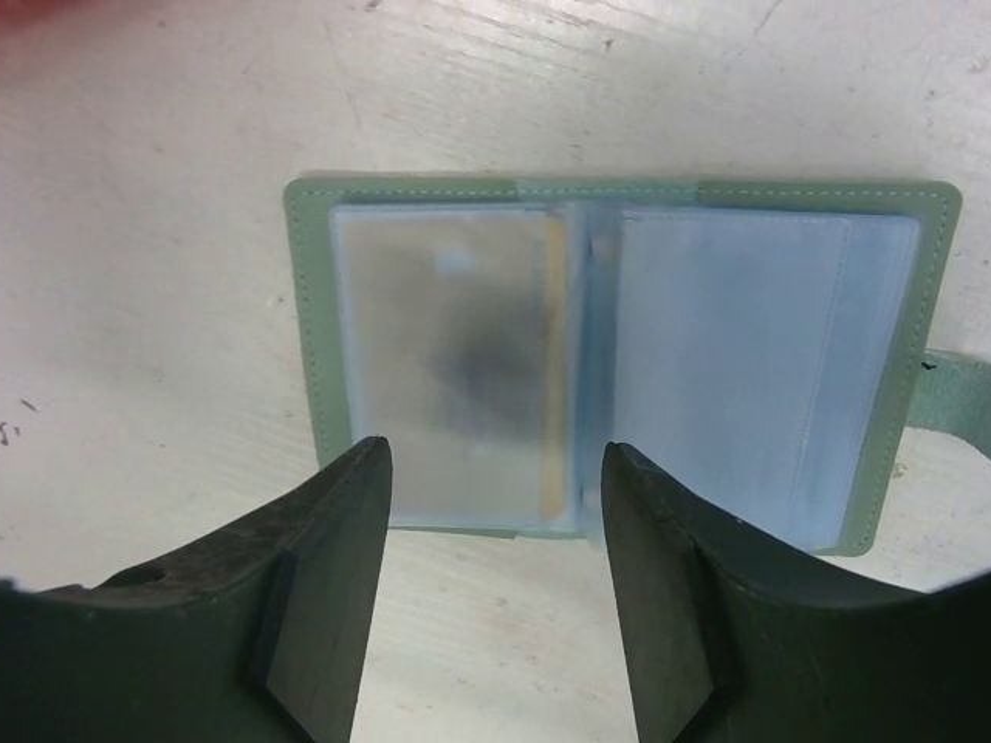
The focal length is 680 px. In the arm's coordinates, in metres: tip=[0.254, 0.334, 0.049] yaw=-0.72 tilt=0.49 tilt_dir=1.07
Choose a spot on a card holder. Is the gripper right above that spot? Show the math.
Card holder: at (547, 318)
Spot straight below the gripper: (510, 389)
Error right in the picture ≈ 0.008 m
Error up in the picture ≈ 0.021 m
Picture right, in the arm's axes = (cos(yaw), sin(yaw)) = (cos(-0.72), sin(-0.72)) = (0.752, -0.659)
Picture up, in the arm's axes = (-sin(yaw), cos(yaw)) = (0.659, 0.752)
Move = error right · picture right + error up · picture up = 0.008 · (0.752, -0.659) + 0.021 · (0.659, 0.752) = (0.020, 0.011) m
New position = tip + move = (0.254, 0.334) + (0.020, 0.011) = (0.274, 0.345) m
Distance to move = √(0.020² + 0.011²) = 0.023 m
Lined up (within 0.02 m)? 0.023 ≥ 0.02, so no
